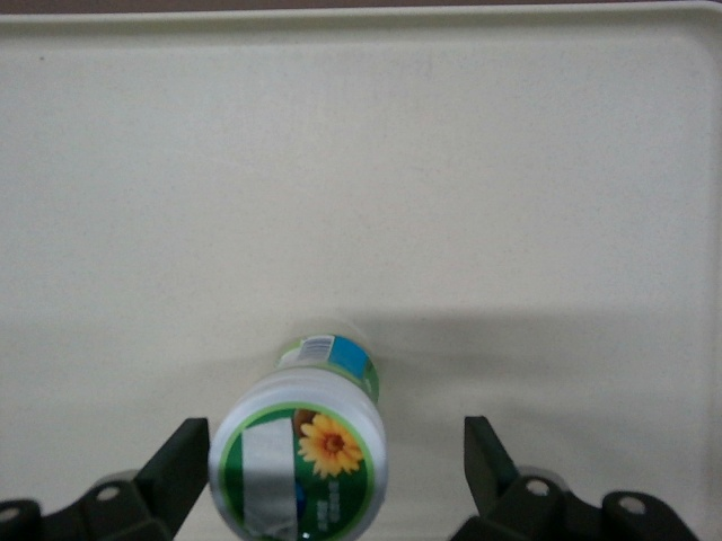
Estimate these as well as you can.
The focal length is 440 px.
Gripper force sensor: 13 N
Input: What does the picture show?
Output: A small white container with a green flower label sits between two black gripper fingers on a pale tray.
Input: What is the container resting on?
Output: The container is resting on a pale, tray-like surface.
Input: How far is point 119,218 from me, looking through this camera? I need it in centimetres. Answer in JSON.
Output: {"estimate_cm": 20.6}
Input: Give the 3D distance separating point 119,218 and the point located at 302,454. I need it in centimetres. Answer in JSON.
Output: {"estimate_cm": 14.9}
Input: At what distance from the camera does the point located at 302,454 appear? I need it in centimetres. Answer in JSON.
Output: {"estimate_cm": 13.0}
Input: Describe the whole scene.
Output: A pale tray with a raised rim fills most of the view, and it is mostly empty. Near the bottom, a white container with a green label and an orange-yellow flower lies between two black gripper fingers. Soft shadows fall across the tray around it.
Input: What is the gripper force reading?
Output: 13 N
